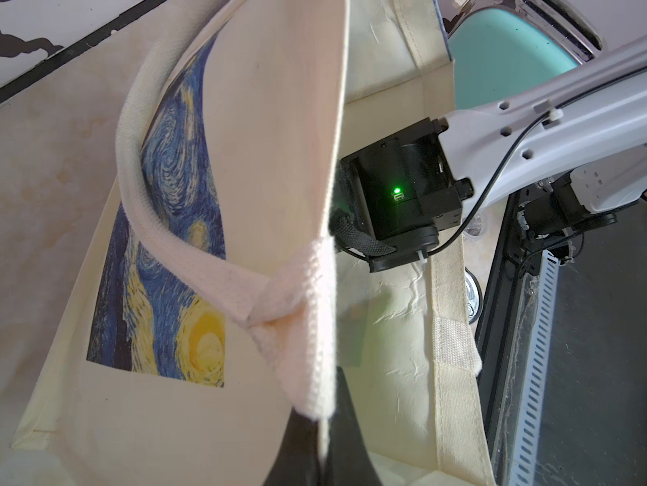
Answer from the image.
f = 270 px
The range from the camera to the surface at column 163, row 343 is 17.5 centimetres.
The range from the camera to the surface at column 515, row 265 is 49.0 centimetres.
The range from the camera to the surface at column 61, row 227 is 30.6 centimetres.
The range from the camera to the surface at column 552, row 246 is 50.9 centimetres.
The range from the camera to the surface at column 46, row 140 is 32.8 centimetres.
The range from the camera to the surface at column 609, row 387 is 46.8 centimetres.
